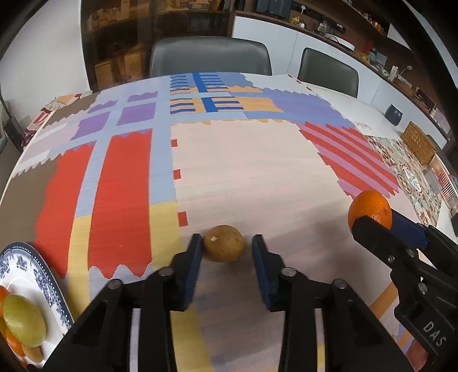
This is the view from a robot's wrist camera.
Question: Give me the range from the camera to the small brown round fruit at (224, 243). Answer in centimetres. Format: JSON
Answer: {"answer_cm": 10.5}

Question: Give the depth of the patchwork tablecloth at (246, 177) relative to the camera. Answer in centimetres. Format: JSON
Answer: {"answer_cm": 17.2}

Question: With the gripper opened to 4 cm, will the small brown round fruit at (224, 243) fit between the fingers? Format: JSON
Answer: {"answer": true}

